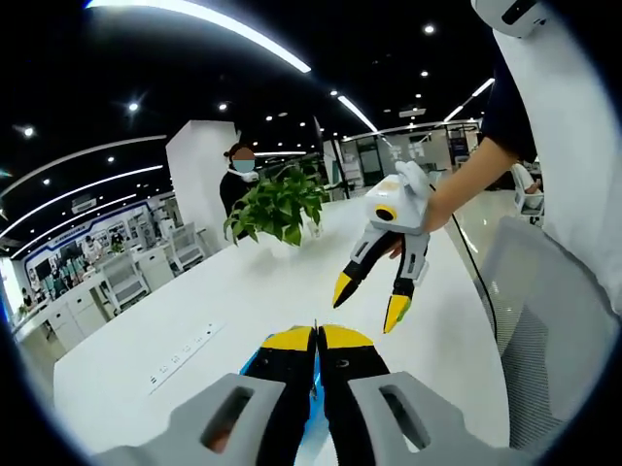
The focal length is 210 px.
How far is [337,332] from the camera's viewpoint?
99mm

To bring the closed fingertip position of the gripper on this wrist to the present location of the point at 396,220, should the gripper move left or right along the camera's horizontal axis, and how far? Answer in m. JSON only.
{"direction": "right", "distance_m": 0.092}

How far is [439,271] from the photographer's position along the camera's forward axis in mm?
437

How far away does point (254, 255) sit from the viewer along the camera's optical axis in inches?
35.99

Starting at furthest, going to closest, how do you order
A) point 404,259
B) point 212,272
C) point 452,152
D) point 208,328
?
point 452,152, point 212,272, point 208,328, point 404,259

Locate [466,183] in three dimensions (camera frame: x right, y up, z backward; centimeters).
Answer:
(21.6, 7.1, -23.0)

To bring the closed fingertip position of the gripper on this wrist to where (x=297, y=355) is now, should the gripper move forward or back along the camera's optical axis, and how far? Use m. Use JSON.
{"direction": "back", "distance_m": 0.040}

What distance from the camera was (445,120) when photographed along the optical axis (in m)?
4.413

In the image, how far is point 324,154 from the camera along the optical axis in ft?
6.580

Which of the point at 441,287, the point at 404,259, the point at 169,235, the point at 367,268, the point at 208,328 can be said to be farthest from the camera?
the point at 169,235

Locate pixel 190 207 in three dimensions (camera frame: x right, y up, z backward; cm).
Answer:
(-214.4, 44.8, -302.7)

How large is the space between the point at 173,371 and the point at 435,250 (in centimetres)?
74.6

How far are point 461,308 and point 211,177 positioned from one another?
135.31 inches

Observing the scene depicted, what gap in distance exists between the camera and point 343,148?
5431 millimetres

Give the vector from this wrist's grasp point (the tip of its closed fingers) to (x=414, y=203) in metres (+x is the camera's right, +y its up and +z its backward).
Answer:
(0.110, 0.093, -0.099)

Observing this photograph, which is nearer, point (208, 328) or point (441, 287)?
point (441, 287)

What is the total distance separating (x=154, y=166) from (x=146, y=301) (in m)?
4.822

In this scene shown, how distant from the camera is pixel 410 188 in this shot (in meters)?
0.215

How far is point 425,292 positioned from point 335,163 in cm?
179.4

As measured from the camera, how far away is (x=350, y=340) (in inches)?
3.47

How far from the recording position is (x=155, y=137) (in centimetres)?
268.5

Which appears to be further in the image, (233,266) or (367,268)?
(233,266)

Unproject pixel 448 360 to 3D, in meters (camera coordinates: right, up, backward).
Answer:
(0.195, -0.187, -0.210)

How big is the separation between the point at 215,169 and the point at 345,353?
139.68 inches

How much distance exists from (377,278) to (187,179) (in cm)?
347.9

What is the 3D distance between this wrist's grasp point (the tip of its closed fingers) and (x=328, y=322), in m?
0.296

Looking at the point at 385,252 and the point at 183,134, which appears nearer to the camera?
the point at 385,252
